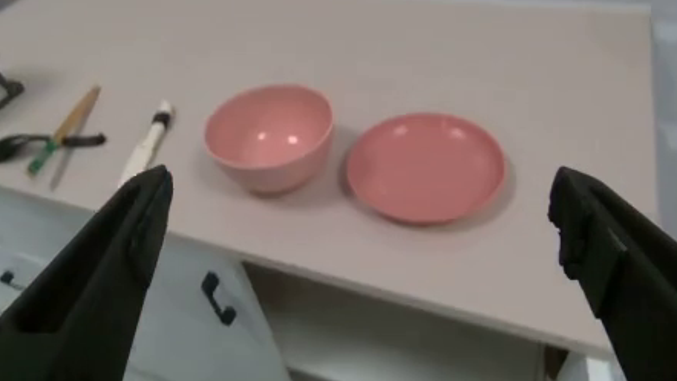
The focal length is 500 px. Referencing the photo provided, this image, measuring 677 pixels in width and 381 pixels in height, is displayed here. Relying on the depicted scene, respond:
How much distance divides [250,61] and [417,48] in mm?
255

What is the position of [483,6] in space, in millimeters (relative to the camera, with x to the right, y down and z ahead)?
(227, -291, 796)

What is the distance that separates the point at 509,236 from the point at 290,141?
0.886ft

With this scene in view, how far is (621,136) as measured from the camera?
0.562 metres

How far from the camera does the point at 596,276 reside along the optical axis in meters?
0.104

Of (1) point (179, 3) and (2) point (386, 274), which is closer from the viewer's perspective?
(2) point (386, 274)

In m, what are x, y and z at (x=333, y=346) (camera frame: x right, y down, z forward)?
(-0.012, 0.258, 0.815)

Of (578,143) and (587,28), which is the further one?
(587,28)

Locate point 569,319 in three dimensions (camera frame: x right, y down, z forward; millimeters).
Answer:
(192, 109, 421)

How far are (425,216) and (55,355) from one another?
45.9 centimetres

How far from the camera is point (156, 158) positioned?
632mm

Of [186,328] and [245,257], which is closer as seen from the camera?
[245,257]

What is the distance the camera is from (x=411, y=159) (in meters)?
0.577

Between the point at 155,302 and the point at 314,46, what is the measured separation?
46.5cm

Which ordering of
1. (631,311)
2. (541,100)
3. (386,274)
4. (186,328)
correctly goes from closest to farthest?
(631,311) < (386,274) < (541,100) < (186,328)

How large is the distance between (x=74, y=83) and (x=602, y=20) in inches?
32.28

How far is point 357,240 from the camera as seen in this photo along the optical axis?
1.653ft

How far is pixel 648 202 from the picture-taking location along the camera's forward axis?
1.617 ft

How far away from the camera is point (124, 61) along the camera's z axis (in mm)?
824

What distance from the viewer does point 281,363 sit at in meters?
0.777

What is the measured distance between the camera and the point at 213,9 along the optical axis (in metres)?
0.916

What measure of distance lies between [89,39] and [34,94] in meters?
0.166

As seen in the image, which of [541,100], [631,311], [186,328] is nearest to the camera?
[631,311]
